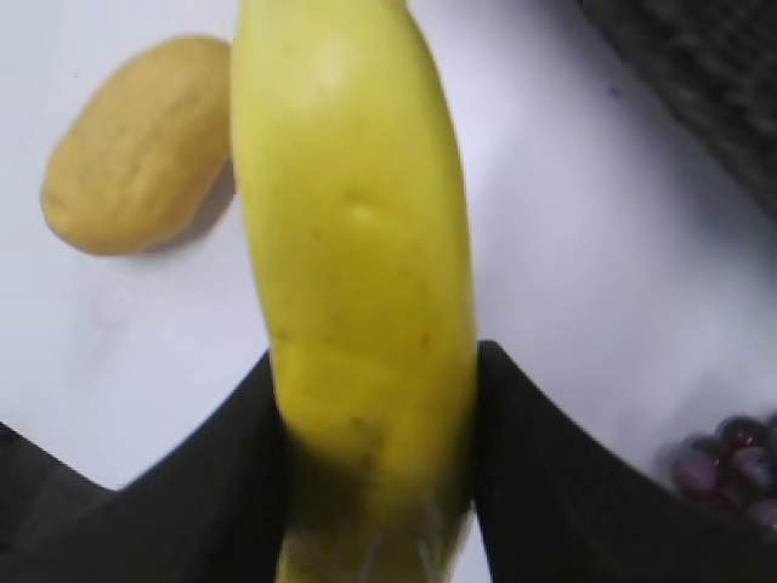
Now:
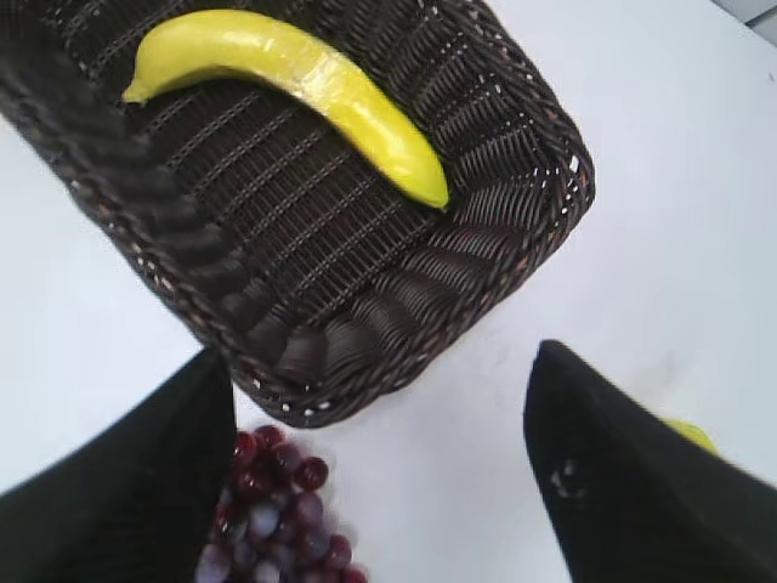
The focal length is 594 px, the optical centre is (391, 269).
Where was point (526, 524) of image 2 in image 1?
out of view
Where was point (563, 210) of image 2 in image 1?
out of view
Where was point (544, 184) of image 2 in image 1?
out of view
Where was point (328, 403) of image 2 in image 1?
out of view
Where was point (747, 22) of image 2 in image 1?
out of view
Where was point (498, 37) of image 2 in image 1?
out of view
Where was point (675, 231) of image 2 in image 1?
out of view
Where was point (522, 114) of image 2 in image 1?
out of view
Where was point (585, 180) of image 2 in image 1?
out of view
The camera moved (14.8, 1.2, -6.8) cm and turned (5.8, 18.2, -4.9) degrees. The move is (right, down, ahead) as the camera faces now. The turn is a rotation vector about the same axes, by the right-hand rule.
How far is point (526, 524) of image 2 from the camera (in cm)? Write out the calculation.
Same point in image 1: out of view, so can't triangulate
Depth by eye ≈ 35.8 cm
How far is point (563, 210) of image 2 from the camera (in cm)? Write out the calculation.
Same point in image 1: out of view, so can't triangulate
Depth by eye ≈ 26.4 cm
